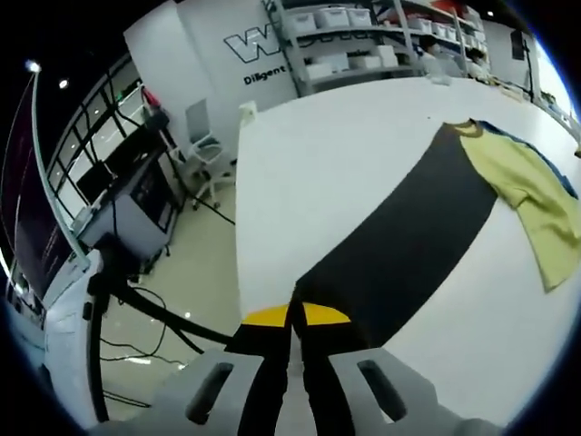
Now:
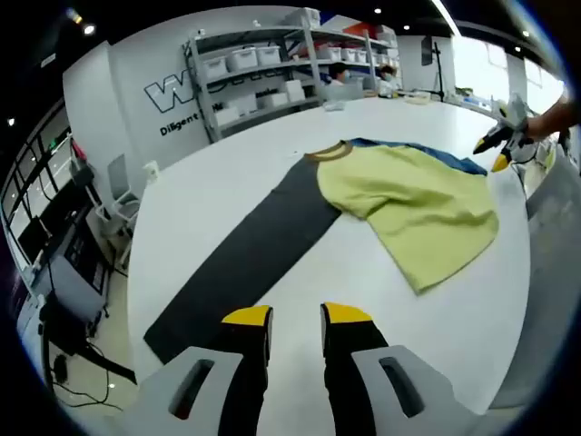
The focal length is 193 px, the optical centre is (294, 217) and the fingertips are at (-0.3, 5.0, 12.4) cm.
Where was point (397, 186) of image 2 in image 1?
[532, 185]
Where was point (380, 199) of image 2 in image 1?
[523, 193]
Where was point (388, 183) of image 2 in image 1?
[527, 179]
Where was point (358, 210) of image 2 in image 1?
[510, 198]
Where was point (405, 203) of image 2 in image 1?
[537, 204]
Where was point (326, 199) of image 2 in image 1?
[483, 177]
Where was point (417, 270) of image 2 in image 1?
[548, 270]
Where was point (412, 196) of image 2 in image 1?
[542, 200]
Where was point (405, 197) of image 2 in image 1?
[538, 198]
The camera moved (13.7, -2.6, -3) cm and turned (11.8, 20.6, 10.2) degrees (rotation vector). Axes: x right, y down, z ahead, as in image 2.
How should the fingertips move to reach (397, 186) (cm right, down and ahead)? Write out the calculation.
In image 1: (532, 185)
Lens distortion: too large to triangulate
Estimated depth ≈ 26.9 cm
Right of the camera ≈ 16.1 cm
Down from the camera ≈ -4.8 cm
From the fingertips = (right, down, depth) − fingertips = (16.1, -4.8, 26.9) − (-0.3, 5.0, 12.4) = (16.4, -9.8, 14.5) cm
Is that point where the fingertips would close? no
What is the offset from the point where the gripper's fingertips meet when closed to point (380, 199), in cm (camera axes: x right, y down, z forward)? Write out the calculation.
In image 1: (523, 193)
Lens distortion: too large to triangulate
Estimated depth ≈ 26.7 cm
Right of the camera ≈ 12.9 cm
Down from the camera ≈ -2.7 cm
From the fingertips = (right, down, depth) − fingertips = (12.9, -2.7, 26.7) − (-0.3, 5.0, 12.4) = (13.2, -7.7, 14.3) cm
Is that point where the fingertips would close? no
